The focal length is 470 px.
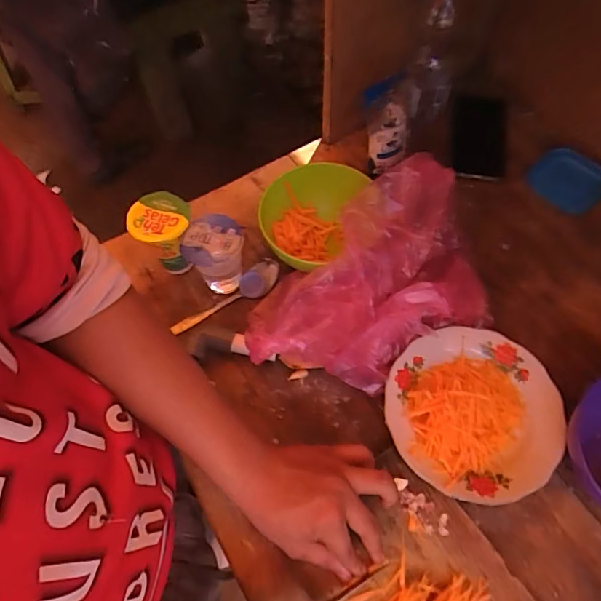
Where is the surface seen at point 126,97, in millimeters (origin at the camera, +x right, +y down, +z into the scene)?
(-559, -652, 1506)

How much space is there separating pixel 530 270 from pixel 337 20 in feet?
1.27

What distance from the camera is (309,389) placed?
0.54 meters

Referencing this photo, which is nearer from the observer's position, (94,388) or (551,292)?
(94,388)

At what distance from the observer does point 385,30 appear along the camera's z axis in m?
0.58

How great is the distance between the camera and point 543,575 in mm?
443

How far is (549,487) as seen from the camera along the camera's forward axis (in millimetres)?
471

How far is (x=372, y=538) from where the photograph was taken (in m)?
0.42

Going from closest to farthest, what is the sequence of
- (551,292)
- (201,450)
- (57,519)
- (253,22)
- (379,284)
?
(57,519) → (201,450) → (379,284) → (551,292) → (253,22)

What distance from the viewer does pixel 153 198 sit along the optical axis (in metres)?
0.55

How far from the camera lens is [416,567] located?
44.1 centimetres

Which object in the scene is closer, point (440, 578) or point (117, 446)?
point (117, 446)

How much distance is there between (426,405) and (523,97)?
1.696ft

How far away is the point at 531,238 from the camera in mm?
602

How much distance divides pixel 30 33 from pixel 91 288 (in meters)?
1.17

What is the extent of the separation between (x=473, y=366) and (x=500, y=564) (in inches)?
7.73

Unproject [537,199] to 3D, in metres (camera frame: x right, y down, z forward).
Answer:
(0.311, -0.132, 0.615)

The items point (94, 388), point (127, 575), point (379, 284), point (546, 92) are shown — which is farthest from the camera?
point (546, 92)

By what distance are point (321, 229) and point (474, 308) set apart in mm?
216

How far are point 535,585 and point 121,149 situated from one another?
6.076ft

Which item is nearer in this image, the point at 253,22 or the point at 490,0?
the point at 490,0

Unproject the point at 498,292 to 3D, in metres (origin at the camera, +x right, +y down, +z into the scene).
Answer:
(0.249, -0.011, 0.588)

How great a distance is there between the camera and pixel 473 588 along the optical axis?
0.42m
